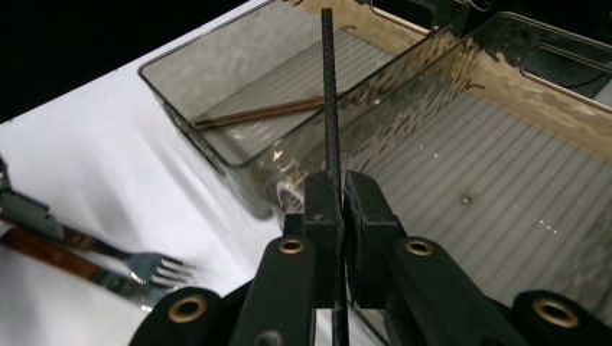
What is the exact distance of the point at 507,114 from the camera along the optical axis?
29.4 cm

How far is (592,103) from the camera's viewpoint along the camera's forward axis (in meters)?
0.254

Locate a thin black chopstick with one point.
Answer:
(329,92)

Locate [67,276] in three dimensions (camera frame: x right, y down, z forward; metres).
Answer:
(-0.189, 0.082, 0.246)

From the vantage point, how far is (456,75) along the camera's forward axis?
28.2 cm

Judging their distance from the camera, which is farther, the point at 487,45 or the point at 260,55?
the point at 260,55

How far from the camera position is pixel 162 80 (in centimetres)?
28.5

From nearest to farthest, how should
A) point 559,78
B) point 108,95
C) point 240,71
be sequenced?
point 559,78 < point 240,71 < point 108,95

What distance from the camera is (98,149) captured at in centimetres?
32.2

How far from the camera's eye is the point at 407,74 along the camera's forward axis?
0.858 ft

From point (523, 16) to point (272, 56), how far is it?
238mm

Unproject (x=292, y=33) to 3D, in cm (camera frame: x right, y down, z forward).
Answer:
(-1.5, -15.8, 35.5)

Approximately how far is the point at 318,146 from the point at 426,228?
0.104m

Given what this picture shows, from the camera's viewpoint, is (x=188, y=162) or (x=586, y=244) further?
(x=188, y=162)

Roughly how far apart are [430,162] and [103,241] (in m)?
0.286

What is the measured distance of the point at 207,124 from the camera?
12.53 inches

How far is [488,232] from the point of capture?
23.1 cm
